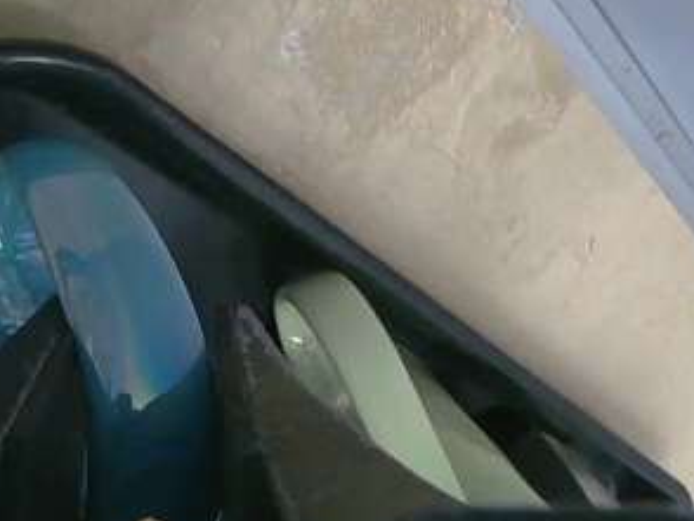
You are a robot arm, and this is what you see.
What's nearer the camera in this picture, pixel <475, 401> or pixel <289, 1>? That's pixel <289, 1>.
What's the camera's distance to pixel <36, 119>? It's about 183 mm away.
Please identify which of pixel <275, 225> and pixel <10, 288> is nearest the camera. Looks like pixel <10, 288>.
How far from pixel <10, 288> is pixel <475, 401>? Roughly 173 mm in a straight line.
From the camera, how far is pixel <593, 15>? About 302 mm.
What depth does the camera see pixel <622, 74> at? Estimated at 323 mm.
What's the 3D distance pixel <36, 119> to pixel <593, 15>? 192 mm or so.
